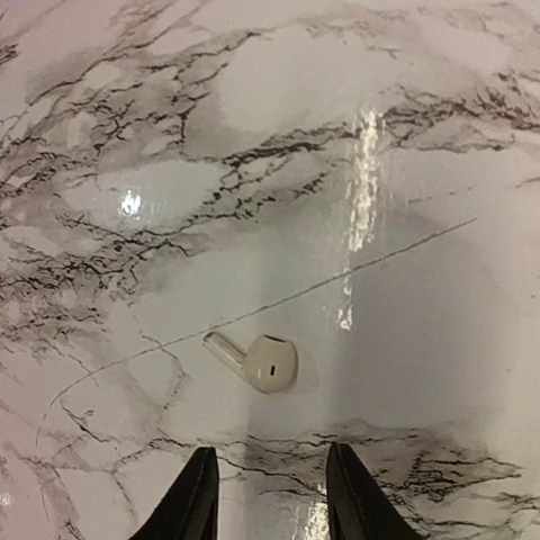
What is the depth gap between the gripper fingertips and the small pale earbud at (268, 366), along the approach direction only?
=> Around 0.035 m.
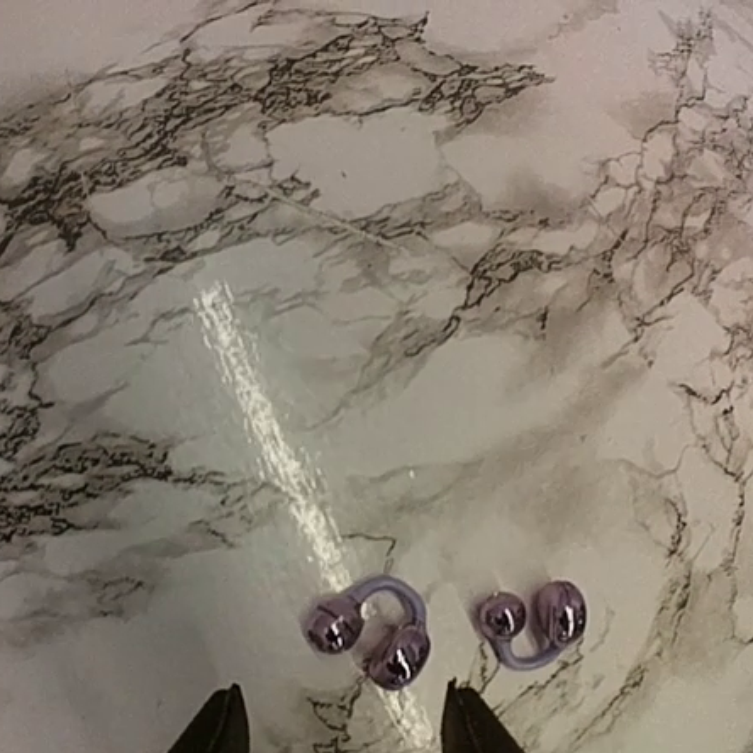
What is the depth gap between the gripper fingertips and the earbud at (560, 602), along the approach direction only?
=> Around 0.042 m.
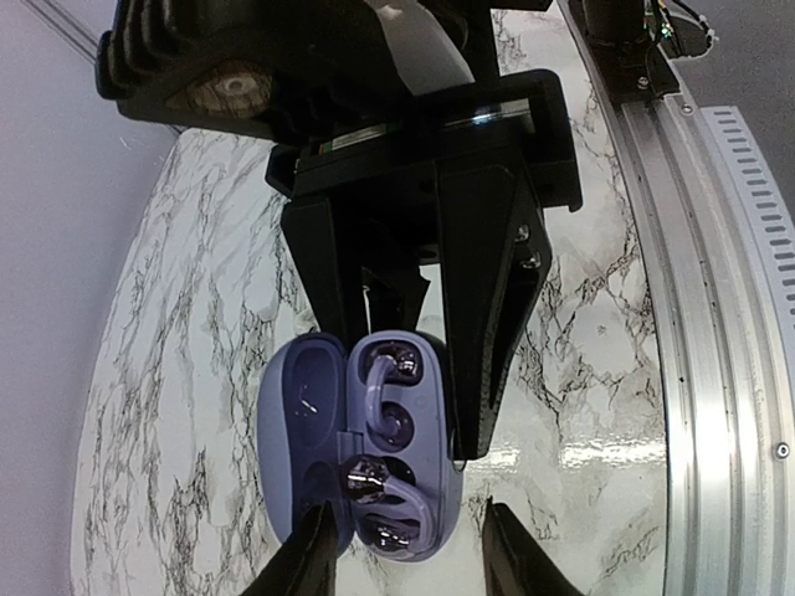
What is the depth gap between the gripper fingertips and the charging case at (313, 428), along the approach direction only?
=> Around 0.017 m.
